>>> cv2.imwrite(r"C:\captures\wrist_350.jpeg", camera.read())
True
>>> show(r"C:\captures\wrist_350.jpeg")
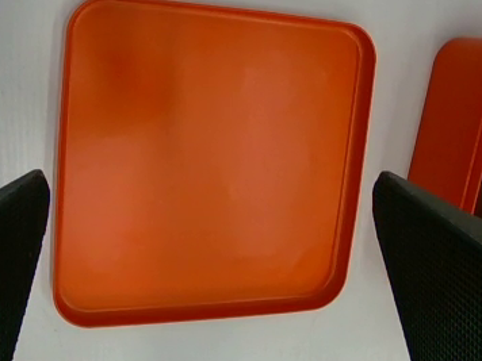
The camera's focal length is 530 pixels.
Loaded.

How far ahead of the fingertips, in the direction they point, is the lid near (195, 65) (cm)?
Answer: The remaining forward travel before the fingers are even with the lid near (195, 65) is 13.6 cm.
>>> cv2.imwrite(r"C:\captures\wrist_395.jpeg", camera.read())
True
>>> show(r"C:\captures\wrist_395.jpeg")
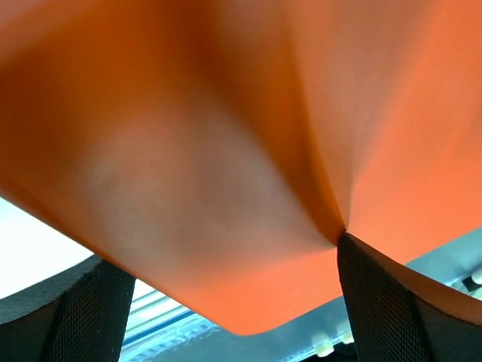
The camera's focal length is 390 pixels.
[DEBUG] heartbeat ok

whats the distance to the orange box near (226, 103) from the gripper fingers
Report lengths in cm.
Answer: Distance from the claw tips to the orange box near (226, 103) is estimated at 7.6 cm.
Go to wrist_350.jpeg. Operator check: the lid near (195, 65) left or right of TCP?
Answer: The lateral correction needed for the lid near (195, 65) is to the left.
